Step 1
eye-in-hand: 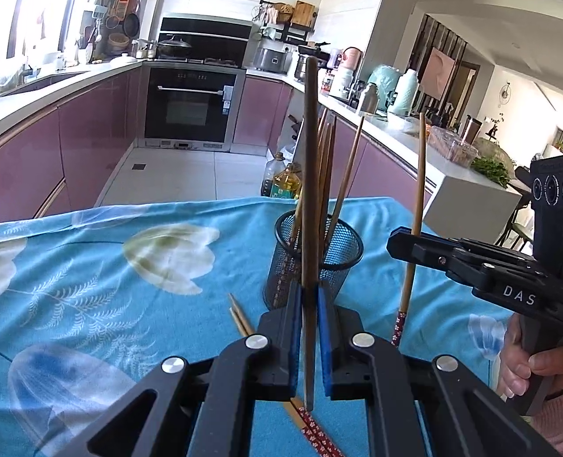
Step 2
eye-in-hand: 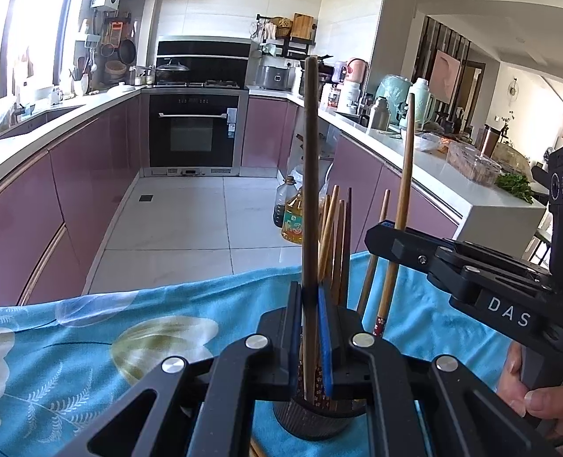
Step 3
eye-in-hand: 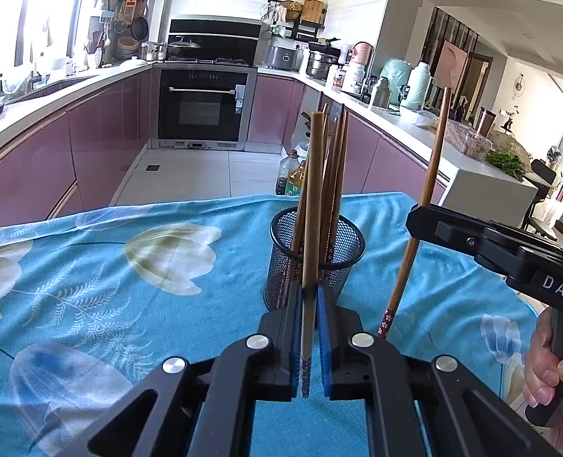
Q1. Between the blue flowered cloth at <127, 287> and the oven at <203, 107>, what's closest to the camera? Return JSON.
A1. {"estimate": "blue flowered cloth"}

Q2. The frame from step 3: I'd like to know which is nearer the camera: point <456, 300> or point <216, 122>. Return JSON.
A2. {"estimate": "point <456, 300>"}

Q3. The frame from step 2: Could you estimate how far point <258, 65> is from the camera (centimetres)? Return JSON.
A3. {"estimate_cm": 232.3}

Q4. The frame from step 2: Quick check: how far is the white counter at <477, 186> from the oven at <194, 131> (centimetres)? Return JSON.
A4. {"estimate_cm": 208.3}

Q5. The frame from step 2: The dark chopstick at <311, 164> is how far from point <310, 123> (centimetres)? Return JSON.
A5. {"estimate_cm": 1.5}

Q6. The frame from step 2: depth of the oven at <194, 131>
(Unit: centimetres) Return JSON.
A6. {"estimate_cm": 211.7}

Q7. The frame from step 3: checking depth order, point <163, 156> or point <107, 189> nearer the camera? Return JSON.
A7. {"estimate": "point <107, 189>"}

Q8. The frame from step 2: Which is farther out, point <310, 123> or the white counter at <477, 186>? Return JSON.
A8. {"estimate": "white counter at <477, 186>"}

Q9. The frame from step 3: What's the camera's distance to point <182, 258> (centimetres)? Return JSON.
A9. {"estimate_cm": 32.7}

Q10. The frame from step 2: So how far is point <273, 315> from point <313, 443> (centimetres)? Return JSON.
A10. {"estimate_cm": 20.7}

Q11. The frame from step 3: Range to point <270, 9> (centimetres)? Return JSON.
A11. {"estimate_cm": 205.6}

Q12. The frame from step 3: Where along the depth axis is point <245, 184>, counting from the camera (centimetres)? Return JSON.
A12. {"estimate_cm": 199.5}

